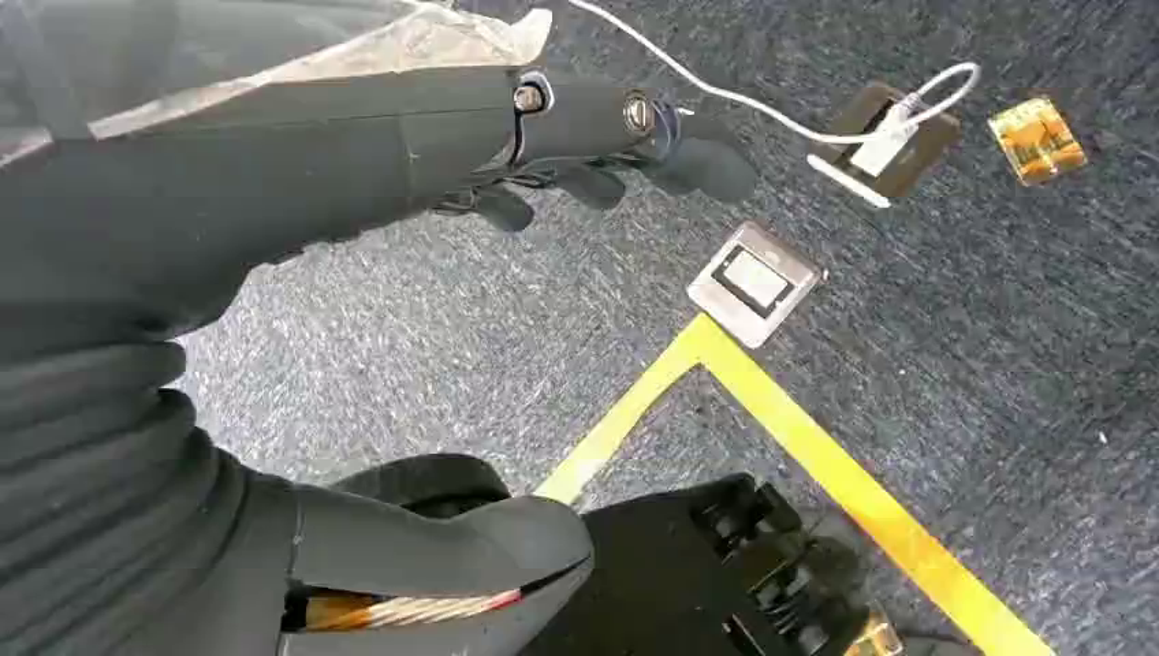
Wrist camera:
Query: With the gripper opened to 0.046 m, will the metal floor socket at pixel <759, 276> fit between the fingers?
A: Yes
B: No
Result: B
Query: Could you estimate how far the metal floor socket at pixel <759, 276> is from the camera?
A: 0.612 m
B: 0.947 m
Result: A
